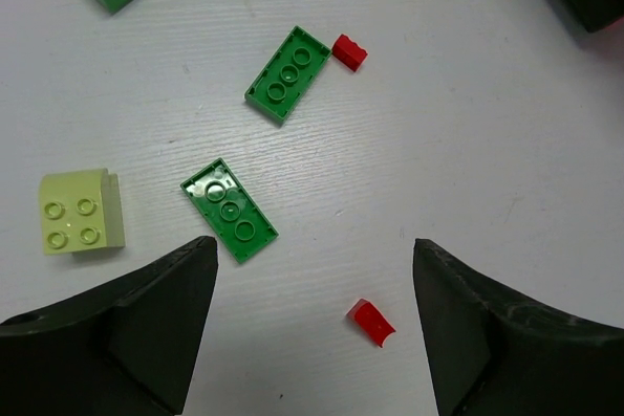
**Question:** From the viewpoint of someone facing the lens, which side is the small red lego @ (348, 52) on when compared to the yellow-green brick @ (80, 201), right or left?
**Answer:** Left

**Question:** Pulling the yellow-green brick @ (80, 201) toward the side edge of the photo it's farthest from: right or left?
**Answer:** Right

